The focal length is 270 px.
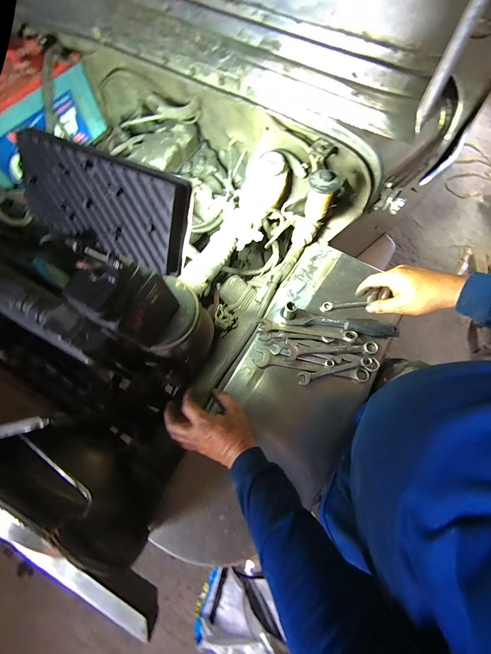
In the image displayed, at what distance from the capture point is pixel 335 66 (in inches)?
18.79

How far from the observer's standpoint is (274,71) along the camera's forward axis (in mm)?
531

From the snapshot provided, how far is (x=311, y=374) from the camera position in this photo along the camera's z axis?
52.8 cm

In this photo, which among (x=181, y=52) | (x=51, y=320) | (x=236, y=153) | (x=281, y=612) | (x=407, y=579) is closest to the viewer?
(x=407, y=579)

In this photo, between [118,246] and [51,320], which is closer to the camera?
[118,246]

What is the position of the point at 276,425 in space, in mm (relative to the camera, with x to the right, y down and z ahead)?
(100, 318, 865)

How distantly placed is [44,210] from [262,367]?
16.46 inches

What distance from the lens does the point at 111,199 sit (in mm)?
281

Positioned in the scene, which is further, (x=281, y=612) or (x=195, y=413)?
(x=195, y=413)

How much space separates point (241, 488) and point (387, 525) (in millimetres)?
192

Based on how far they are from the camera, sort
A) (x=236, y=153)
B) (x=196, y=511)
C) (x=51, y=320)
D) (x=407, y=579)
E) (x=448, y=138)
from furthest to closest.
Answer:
(x=236, y=153)
(x=448, y=138)
(x=196, y=511)
(x=51, y=320)
(x=407, y=579)

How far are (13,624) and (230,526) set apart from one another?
1262 millimetres

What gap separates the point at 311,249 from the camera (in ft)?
2.10

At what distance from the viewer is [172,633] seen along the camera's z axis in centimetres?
98.7

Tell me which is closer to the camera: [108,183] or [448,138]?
[108,183]

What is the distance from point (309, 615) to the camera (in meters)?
0.26

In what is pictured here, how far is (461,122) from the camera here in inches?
24.41

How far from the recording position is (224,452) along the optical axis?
41.9 centimetres

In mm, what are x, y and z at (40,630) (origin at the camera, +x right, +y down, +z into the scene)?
(-747, 1107, 976)

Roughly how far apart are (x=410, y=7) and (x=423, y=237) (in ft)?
4.59

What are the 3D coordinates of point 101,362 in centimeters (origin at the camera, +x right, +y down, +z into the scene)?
(-24.4, 6.0, 45.2)

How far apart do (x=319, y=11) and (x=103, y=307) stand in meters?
0.62

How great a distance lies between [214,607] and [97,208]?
4.596 feet
